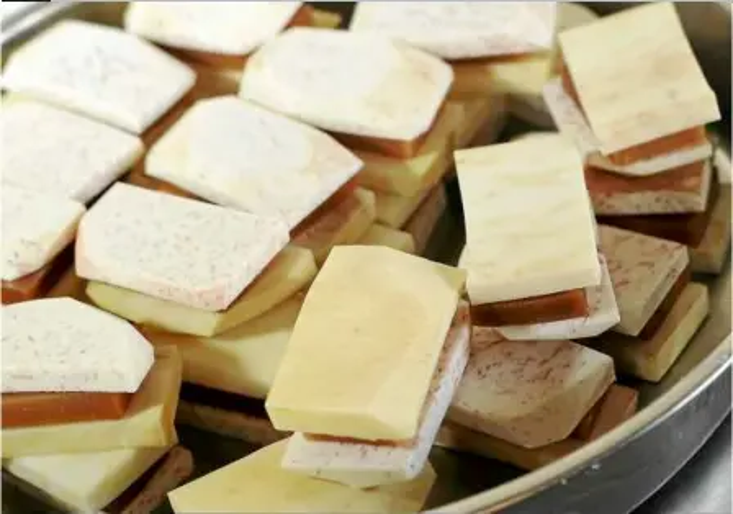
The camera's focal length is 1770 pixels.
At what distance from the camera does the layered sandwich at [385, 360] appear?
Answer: Approx. 51.9cm
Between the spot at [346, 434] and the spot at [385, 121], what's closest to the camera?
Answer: The spot at [346, 434]
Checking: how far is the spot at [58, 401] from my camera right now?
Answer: Approx. 55.0cm
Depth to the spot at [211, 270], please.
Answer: Approx. 57.4cm
